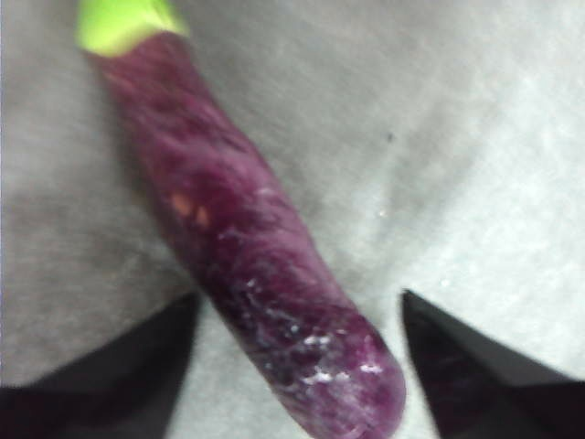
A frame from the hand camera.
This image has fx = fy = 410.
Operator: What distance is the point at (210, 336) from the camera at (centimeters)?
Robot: About 14.3 cm.
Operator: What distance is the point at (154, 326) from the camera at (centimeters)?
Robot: About 10.4 cm.
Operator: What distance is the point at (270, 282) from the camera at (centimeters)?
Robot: About 11.1 cm.
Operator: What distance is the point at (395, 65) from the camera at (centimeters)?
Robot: About 16.1 cm.
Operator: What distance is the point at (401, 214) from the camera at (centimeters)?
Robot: About 17.4 cm.
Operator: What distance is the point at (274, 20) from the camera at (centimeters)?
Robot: About 13.8 cm.
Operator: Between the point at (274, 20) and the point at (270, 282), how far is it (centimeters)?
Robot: About 8.7 cm.
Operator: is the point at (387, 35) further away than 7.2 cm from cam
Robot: Yes.
